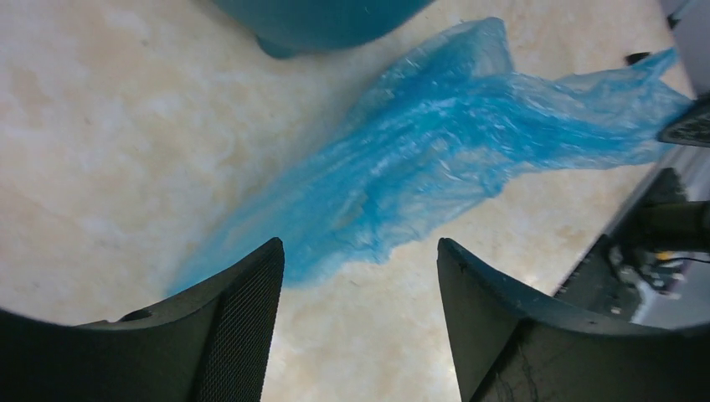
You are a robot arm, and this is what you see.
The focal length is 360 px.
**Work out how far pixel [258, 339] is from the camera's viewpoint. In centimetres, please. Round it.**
About 11 cm

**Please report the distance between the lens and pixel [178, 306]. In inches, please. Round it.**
About 3 in

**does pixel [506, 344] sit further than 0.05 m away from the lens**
Yes

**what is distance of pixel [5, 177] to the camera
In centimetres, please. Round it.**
About 21 cm

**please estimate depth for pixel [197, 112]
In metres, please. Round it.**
About 0.25 m

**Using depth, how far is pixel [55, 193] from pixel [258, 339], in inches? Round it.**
About 8 in

